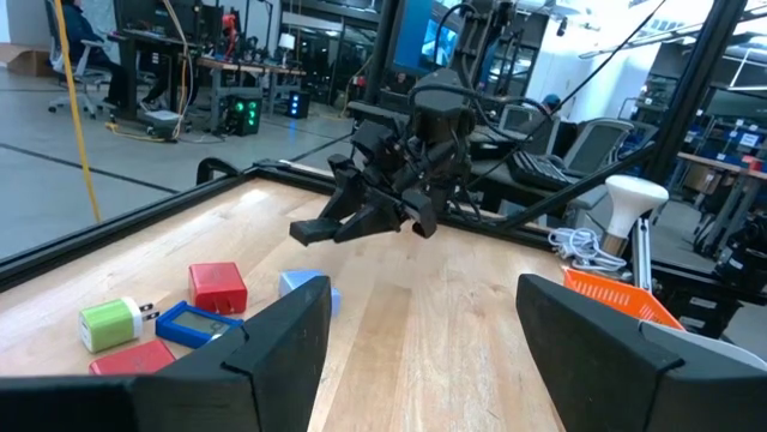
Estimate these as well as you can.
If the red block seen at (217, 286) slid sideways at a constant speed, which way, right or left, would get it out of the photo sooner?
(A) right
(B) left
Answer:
(B) left
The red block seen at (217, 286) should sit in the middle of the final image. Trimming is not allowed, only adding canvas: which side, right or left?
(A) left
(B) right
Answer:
(A) left
